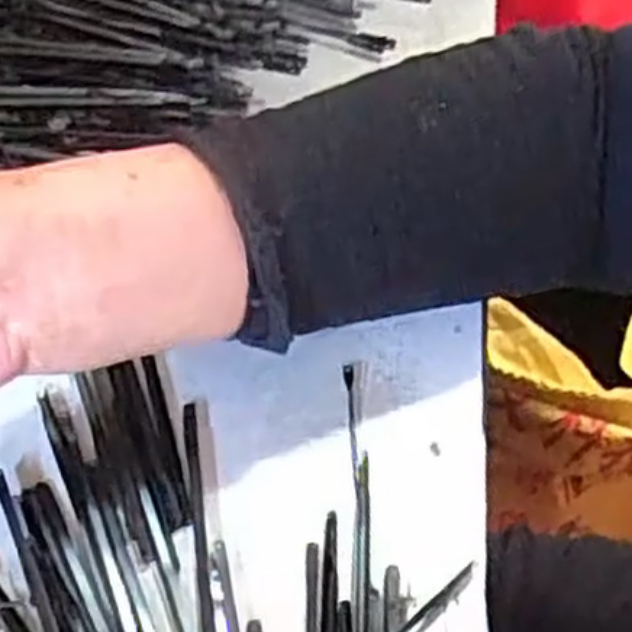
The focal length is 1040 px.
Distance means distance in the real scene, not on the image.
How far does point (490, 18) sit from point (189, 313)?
0.933ft

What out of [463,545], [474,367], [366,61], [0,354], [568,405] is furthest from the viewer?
[568,405]

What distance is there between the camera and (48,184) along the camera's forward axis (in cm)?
26.5

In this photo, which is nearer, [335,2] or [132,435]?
[132,435]

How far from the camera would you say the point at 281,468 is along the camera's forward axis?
31.2 cm

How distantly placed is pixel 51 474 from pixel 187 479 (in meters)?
0.040

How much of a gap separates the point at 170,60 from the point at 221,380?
14.6 cm

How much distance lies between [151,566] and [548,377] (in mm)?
430

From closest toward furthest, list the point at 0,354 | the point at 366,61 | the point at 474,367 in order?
the point at 0,354, the point at 474,367, the point at 366,61

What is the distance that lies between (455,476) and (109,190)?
132 millimetres

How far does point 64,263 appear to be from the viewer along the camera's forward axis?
263mm

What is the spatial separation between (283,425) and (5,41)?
0.210 m

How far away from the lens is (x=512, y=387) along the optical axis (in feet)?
2.185

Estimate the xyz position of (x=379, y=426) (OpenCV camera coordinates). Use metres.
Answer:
(0.020, 0.035, 0.326)

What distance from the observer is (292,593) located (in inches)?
11.08

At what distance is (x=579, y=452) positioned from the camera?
2.181 feet

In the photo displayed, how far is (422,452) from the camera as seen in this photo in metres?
0.319

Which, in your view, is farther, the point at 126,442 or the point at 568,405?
the point at 568,405

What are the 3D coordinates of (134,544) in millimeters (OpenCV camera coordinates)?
(-52, 65, 291)

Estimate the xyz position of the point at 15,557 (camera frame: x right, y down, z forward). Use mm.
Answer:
(-83, 67, 282)

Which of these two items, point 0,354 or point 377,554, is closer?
point 0,354

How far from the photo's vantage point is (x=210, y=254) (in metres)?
0.283

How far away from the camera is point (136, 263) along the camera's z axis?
275 mm
